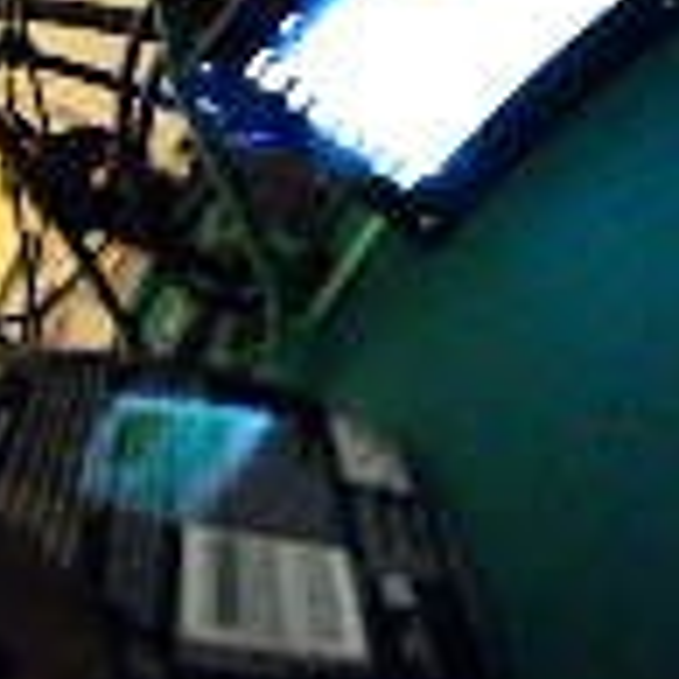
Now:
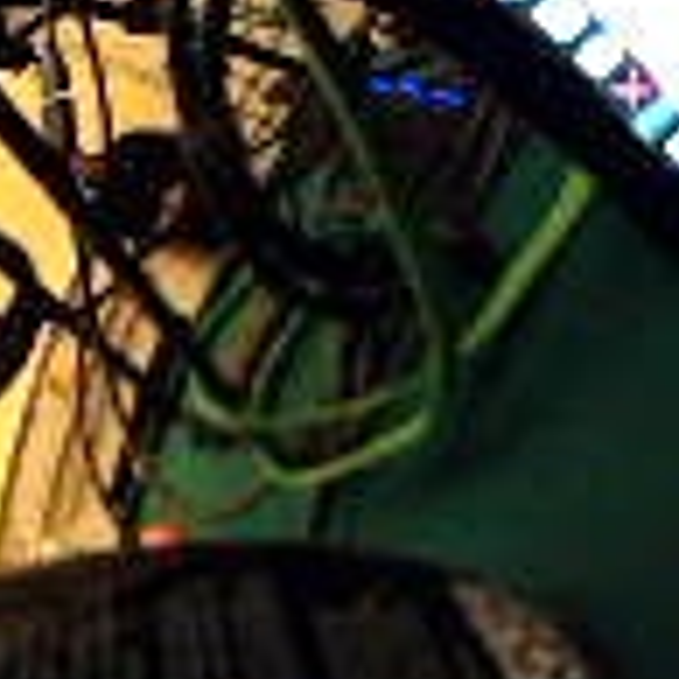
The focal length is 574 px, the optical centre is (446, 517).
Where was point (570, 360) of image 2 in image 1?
[363, 321]
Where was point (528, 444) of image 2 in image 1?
[337, 377]
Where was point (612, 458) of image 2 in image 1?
[379, 371]
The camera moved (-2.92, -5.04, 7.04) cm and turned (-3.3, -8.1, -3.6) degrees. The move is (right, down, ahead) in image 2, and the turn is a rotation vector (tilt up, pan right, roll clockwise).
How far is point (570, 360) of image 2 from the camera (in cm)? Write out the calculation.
Match in image 1: (363, 321)
Lens distortion: too large to triangulate
Depth ~ 14.4 cm
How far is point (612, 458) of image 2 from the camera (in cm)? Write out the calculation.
Match in image 1: (379, 371)
Lens distortion: small
With the camera's turn undone = (379, 371) rotated by (3.3, 8.1, 3.6) degrees = (470, 335)
Disparity in x = 470 - 612 = -142 px
Pixels from centre = 470 - 446 = 24 px
Depth = (focal length * move right - pixels from centre * move ahead) / disparity = (574 * (-2.92) - 24 * 7.04) / (-142) = (-1676.08 - 168.96) / (-142) = -1845.04 / (-142) = 13.0 cm
